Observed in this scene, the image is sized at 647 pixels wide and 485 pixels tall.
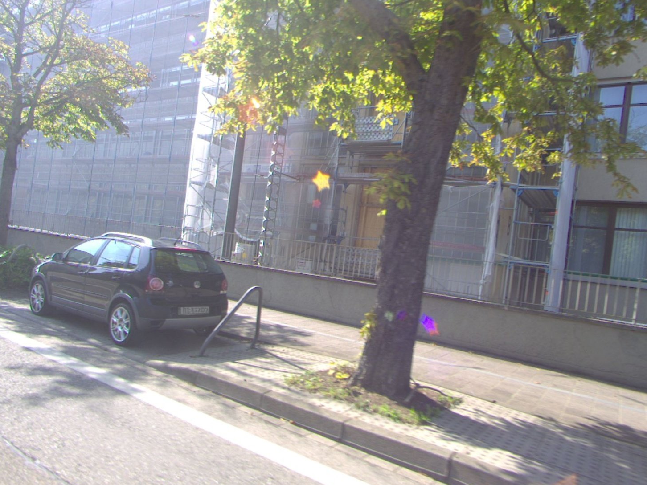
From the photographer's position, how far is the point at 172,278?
6503mm

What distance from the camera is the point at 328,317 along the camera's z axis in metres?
10.0

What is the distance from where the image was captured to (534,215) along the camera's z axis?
1464 centimetres

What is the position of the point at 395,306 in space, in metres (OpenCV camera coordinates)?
(0.77, 0.66, 4.62)

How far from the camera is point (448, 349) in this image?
805 cm

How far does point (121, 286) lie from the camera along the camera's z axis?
257 inches

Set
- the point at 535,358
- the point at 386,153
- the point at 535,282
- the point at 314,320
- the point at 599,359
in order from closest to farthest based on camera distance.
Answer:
1. the point at 386,153
2. the point at 599,359
3. the point at 535,358
4. the point at 314,320
5. the point at 535,282

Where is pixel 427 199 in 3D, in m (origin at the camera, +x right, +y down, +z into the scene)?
(1.11, -0.44, 4.59)

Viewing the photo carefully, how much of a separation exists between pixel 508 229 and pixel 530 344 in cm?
691

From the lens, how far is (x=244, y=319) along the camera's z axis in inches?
361

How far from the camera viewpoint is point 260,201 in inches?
699

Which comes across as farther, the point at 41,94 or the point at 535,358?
the point at 41,94

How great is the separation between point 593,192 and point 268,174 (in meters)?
12.0

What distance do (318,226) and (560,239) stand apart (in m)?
7.96

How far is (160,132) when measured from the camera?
89.1ft

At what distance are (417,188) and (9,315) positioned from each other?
284 inches

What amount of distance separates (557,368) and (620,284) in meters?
9.17

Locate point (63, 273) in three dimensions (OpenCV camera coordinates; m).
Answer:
(-4.14, 0.49, 7.38)

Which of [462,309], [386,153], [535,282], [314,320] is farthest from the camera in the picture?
[535,282]

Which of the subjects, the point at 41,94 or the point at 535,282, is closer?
the point at 41,94

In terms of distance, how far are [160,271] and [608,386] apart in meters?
7.13

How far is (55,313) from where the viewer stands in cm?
828

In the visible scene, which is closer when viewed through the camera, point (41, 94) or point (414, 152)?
point (414, 152)
